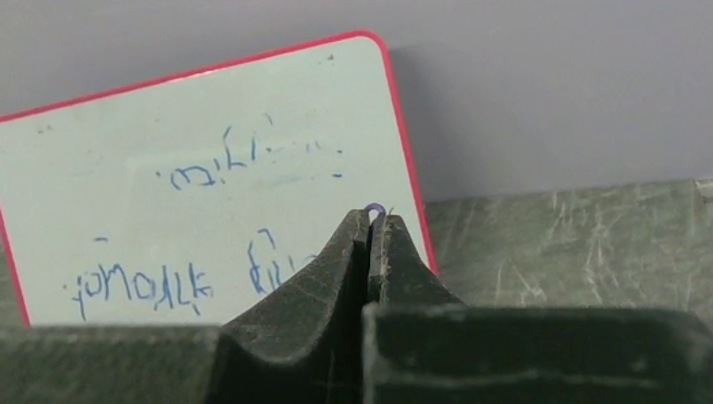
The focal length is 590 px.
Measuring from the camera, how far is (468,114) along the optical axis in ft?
2.114

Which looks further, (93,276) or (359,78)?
(93,276)

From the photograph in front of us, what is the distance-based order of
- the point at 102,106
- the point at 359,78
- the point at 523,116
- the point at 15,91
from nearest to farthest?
the point at 359,78, the point at 102,106, the point at 523,116, the point at 15,91

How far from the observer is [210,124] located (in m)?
0.575

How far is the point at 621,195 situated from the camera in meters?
0.683

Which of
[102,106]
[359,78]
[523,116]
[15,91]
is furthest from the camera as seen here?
[15,91]

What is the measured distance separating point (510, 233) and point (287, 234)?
0.266 m

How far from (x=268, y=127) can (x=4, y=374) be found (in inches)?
21.42

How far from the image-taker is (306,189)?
0.572 meters

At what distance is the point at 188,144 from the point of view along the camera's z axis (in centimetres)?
58.1

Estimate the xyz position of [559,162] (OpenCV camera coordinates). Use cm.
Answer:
(24.1, -4.7, 68.2)

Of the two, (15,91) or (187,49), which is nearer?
(187,49)

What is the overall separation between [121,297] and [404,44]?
38.0cm

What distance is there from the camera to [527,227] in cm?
68.1

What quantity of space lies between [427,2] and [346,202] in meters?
0.208

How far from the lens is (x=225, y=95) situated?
569 millimetres

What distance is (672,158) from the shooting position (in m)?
0.660

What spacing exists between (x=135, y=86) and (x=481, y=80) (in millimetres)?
347

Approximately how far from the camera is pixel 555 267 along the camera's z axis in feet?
2.094

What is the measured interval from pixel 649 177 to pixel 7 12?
729 millimetres

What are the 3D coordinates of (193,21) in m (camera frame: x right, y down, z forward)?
(-0.163, -0.183, 0.594)

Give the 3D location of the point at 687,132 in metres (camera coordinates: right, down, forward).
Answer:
(0.372, -0.077, 0.632)

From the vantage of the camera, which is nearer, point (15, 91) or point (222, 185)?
point (222, 185)
